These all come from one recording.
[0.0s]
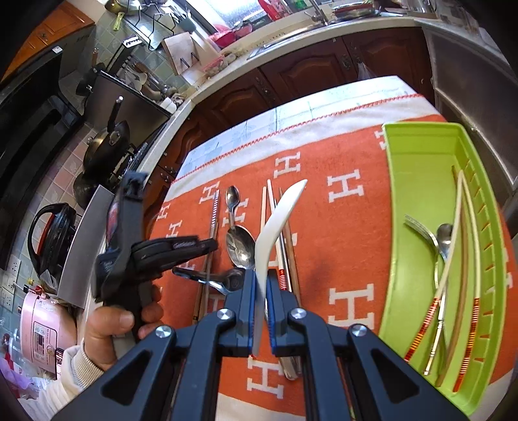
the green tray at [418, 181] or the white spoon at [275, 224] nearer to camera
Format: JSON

{"result": "white spoon"}

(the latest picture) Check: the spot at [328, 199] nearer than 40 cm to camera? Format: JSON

{"result": true}

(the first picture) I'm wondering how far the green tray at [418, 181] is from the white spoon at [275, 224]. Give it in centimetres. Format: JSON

{"result_cm": 19.2}

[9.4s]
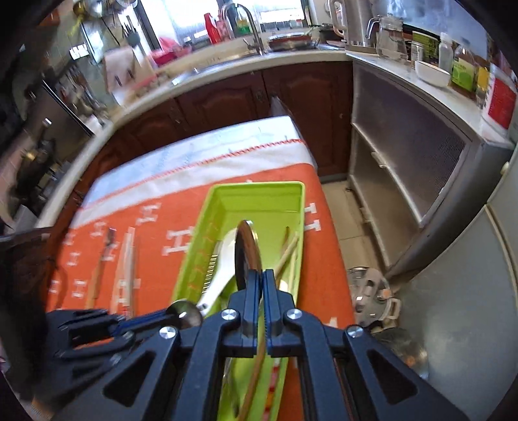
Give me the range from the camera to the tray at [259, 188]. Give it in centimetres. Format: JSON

{"result_cm": 23.9}

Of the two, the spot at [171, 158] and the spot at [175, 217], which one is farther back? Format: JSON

{"result": "spot at [171, 158]"}

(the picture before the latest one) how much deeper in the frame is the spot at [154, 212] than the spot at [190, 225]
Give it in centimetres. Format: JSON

{"result_cm": 19.6}

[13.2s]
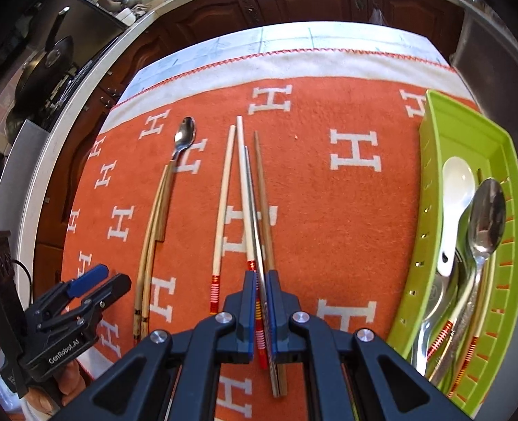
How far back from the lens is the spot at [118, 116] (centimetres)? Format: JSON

{"result_cm": 31.9}

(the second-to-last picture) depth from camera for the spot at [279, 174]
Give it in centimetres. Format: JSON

{"result_cm": 30.4}

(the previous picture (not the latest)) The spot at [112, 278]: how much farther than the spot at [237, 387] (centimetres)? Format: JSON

{"result_cm": 11.3}

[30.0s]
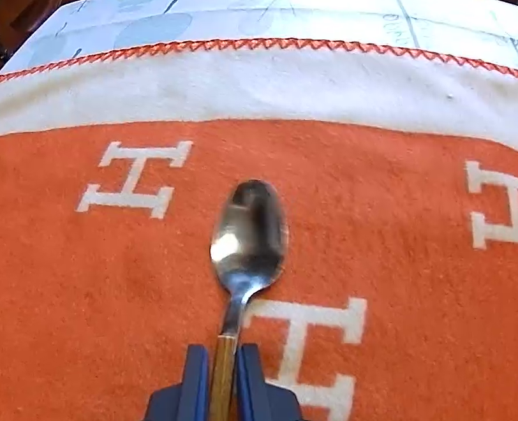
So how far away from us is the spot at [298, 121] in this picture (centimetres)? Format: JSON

{"result_cm": 18.3}

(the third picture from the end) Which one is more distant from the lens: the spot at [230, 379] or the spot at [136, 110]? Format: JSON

{"result": "spot at [136, 110]"}

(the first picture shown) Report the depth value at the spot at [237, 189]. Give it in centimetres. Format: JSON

{"result_cm": 34.5}

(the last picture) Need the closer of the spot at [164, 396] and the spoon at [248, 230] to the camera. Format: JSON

{"result": "spot at [164, 396]"}

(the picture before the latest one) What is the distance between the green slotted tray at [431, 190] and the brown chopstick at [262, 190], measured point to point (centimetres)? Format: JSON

{"result_cm": 13.5}

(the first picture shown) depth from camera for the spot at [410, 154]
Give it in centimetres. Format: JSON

{"result_cm": 19.2}

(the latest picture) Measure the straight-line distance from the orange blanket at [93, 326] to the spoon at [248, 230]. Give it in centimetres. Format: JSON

{"result_cm": 7.1}

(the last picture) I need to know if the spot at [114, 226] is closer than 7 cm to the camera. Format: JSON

{"result": false}

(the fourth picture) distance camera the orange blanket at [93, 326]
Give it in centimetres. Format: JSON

{"result_cm": 13.5}

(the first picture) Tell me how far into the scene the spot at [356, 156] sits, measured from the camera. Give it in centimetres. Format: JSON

{"result_cm": 24.2}

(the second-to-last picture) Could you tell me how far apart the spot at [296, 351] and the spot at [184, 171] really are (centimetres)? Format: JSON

{"result_cm": 19.9}

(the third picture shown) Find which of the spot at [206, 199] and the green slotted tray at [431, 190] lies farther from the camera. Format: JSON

{"result": "spot at [206, 199]"}

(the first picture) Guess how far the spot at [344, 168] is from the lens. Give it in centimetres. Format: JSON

{"result_cm": 24.5}

